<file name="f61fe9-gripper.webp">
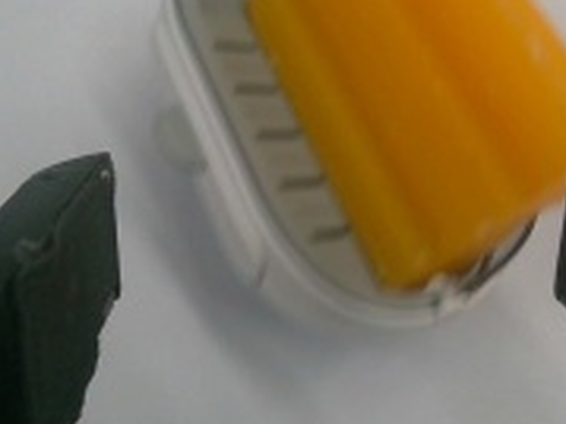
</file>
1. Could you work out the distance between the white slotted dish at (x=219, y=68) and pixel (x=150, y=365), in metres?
0.092
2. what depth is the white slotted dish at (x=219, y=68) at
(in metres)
0.207
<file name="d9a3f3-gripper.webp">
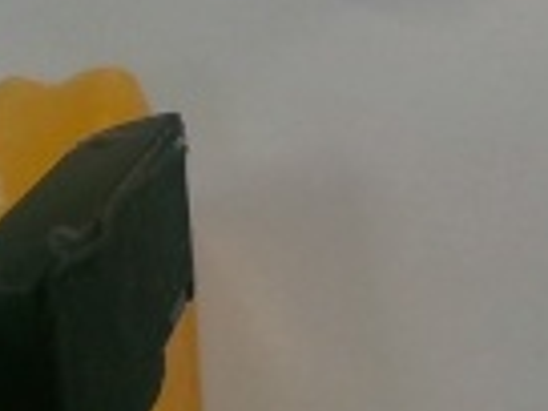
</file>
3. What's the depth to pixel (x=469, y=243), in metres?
0.222
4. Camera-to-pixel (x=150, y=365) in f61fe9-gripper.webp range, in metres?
0.210
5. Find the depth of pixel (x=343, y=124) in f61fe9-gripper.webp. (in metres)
0.192
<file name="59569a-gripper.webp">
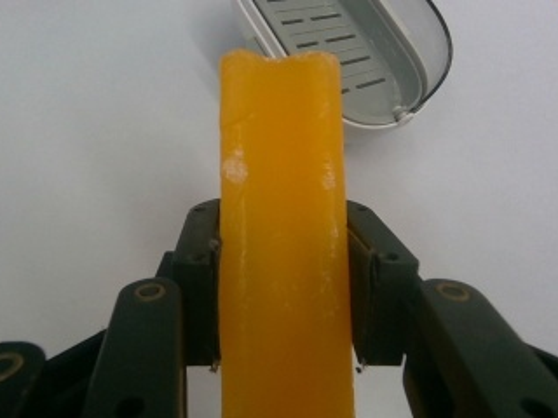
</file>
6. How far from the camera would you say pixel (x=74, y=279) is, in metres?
0.191
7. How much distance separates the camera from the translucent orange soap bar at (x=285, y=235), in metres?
0.086
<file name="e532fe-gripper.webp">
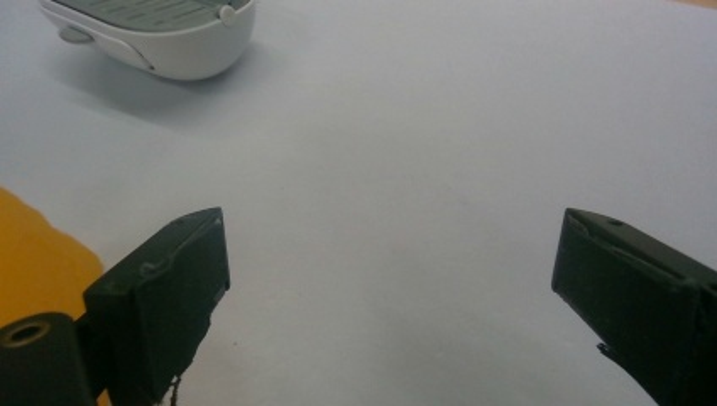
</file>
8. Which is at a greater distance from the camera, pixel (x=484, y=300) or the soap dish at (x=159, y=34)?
soap dish at (x=159, y=34)
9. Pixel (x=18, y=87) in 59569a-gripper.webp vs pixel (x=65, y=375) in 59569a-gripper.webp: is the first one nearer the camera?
No.
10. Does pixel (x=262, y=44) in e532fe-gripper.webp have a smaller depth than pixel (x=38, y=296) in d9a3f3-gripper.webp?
No.
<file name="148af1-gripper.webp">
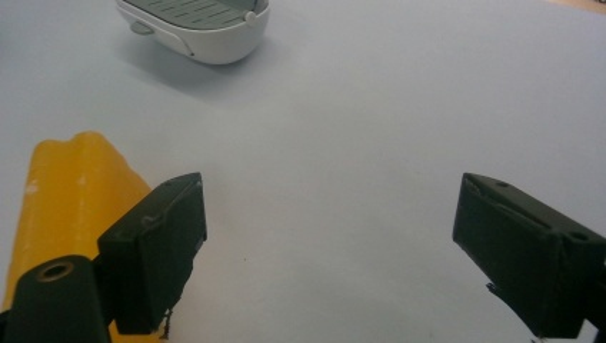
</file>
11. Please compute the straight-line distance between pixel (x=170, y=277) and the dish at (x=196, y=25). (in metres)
0.209
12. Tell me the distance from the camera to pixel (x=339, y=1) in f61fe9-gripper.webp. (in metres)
0.191
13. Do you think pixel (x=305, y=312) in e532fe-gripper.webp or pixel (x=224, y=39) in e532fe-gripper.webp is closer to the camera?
pixel (x=305, y=312) in e532fe-gripper.webp
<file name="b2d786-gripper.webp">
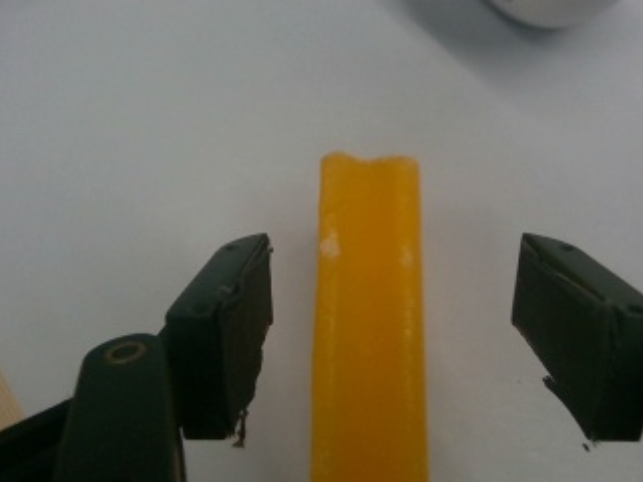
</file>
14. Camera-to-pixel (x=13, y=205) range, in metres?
0.199
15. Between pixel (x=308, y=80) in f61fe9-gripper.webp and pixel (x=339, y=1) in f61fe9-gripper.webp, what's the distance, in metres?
0.024
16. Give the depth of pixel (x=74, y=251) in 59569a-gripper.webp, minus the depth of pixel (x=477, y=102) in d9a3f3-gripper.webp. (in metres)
-0.047
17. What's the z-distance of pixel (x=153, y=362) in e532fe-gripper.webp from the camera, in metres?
0.063
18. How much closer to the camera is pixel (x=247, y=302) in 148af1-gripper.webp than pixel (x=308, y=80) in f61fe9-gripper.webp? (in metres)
0.032
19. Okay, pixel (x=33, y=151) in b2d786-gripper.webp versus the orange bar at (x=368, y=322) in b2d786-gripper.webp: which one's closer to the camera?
orange bar at (x=368, y=322) in b2d786-gripper.webp
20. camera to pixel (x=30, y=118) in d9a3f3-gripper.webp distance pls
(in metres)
0.174
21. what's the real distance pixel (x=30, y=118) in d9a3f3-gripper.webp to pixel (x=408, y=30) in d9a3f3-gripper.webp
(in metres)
0.124
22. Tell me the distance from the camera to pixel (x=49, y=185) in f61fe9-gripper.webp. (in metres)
0.088
